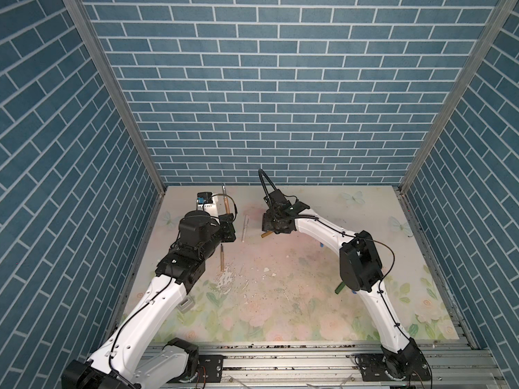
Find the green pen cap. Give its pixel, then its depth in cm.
(339, 288), 91.1 cm
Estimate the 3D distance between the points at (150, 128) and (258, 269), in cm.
70.6
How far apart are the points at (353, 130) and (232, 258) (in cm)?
70.9
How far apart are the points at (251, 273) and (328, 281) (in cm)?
28.6
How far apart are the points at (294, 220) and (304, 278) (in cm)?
30.9
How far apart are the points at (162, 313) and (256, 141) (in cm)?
76.8
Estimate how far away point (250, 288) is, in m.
0.917
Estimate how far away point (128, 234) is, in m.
0.996
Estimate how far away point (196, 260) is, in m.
0.576
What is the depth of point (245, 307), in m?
0.871
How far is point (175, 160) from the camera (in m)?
1.154
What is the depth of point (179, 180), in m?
1.247
